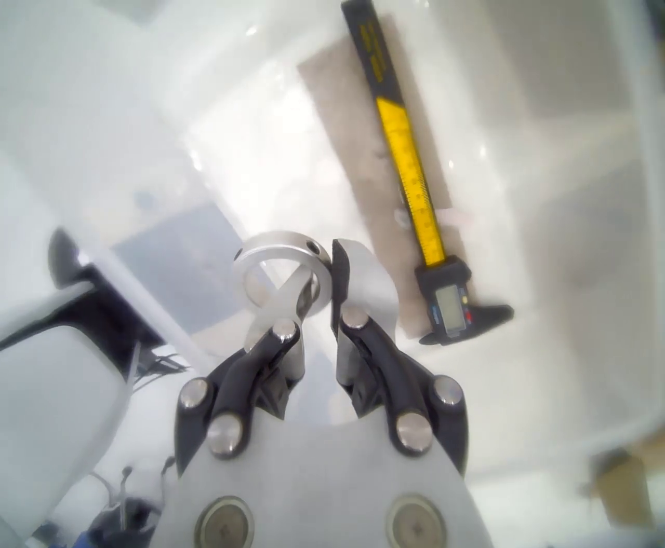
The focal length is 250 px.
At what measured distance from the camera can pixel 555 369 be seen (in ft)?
0.70

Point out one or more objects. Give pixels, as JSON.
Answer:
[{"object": "metal ring", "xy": [282, 246]}]

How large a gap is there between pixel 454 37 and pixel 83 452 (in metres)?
0.53

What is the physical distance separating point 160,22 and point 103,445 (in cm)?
49.9

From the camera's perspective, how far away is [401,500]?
1.85 inches

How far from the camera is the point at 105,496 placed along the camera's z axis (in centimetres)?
178.2

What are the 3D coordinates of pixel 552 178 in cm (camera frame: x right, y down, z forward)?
(14.8, -5.6, 15.2)

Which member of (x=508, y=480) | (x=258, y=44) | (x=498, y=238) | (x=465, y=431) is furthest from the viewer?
(x=508, y=480)

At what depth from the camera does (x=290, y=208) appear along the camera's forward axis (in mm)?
180

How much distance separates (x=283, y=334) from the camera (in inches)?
3.32

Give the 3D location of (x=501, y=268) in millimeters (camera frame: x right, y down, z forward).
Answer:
(130, 2, 179)

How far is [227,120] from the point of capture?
16.1 centimetres

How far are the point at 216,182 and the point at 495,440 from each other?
0.38 meters

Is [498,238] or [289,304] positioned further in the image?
[498,238]

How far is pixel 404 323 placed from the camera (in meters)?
0.21

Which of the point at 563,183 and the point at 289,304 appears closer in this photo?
the point at 289,304

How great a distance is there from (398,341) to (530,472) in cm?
27.8

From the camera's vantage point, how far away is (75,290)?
55.7cm
